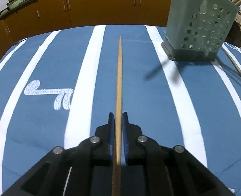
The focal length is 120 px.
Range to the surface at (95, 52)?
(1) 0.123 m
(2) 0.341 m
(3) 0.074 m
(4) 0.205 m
(4)
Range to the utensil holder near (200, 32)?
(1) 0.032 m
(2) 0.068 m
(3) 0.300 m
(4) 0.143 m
(4)
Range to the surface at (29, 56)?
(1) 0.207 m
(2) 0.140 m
(1)
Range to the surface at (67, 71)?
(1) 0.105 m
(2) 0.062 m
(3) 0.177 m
(3)
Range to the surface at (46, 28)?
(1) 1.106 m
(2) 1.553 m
(1)
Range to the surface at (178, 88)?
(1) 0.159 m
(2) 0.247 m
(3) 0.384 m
(1)
